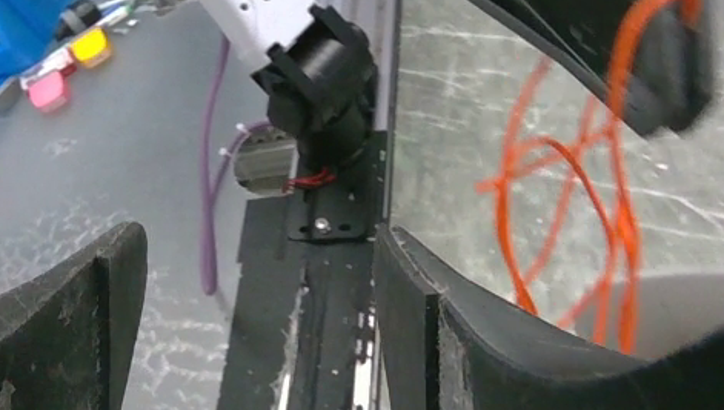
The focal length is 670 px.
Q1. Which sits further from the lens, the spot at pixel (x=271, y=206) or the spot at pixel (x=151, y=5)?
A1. spot at pixel (x=151, y=5)

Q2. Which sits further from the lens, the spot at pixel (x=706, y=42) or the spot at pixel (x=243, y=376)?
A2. spot at pixel (x=243, y=376)

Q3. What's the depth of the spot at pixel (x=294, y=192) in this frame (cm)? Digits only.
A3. 60

